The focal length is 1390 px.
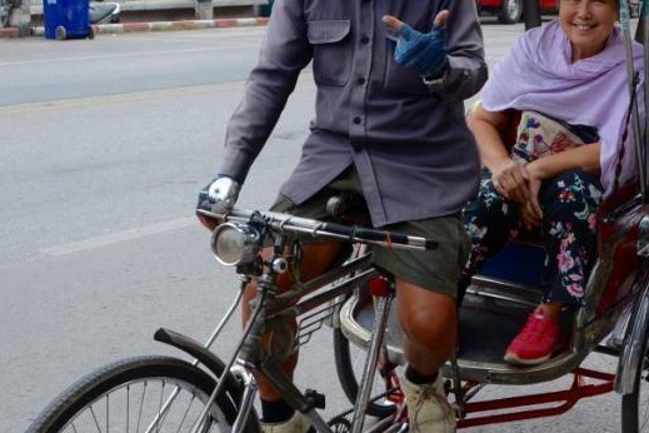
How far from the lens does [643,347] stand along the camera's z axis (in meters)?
4.01

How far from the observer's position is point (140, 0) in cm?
3369

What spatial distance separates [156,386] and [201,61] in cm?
1526

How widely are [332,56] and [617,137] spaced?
38.9 inches

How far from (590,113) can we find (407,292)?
1.04 meters

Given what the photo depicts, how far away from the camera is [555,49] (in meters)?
4.36

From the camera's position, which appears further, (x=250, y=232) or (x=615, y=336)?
(x=615, y=336)

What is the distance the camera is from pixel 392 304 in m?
3.81

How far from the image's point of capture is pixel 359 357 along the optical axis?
555 centimetres

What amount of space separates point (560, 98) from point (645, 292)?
67 centimetres

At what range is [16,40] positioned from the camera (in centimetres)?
2235

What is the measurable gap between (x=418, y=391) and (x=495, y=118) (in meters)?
1.11

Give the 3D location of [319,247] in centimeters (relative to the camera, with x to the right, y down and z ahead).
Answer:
(-1, 8, 361)

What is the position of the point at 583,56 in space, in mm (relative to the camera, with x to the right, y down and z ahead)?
(809, -500, 4296)

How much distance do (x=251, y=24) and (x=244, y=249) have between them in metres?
26.6

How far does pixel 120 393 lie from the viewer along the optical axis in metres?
3.05

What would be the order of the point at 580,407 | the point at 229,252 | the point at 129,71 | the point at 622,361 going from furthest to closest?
the point at 129,71, the point at 580,407, the point at 622,361, the point at 229,252

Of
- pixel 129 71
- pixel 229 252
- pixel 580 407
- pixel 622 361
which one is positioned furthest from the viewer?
pixel 129 71

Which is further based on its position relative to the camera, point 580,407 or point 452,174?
point 580,407

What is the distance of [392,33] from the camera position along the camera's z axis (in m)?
3.44

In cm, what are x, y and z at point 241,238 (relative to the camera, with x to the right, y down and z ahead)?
(-19, 5, 322)

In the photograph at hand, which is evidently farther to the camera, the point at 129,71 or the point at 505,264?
the point at 129,71

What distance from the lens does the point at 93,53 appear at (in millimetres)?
19874
